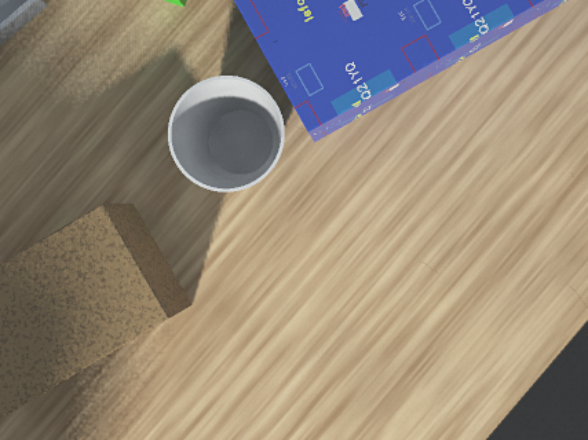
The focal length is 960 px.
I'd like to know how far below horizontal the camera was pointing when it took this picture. approximately 86°
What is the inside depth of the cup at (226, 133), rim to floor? approximately 5.8 centimeters
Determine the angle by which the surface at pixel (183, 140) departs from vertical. approximately 9°
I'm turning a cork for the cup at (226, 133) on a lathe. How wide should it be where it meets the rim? approximately 5.3 centimeters
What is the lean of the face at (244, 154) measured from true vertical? approximately 90°
